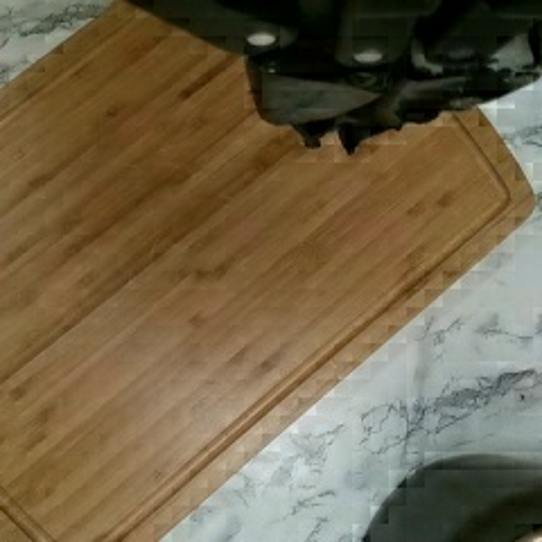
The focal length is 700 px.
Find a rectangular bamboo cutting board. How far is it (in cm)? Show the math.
Pixel: (172, 294)
Opposite edges: (21, 77), (305, 408)
Size in pixels = √((305 − 21)² + (408 − 77)²) = 436 px
Physical size ≈ 29.2 cm
Depth = focal length × physical size / size in pixels = 700 × 29.2 / 436 = 46.9 cm
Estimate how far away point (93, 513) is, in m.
0.431
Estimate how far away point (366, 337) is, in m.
0.449
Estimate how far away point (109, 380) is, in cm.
44.2
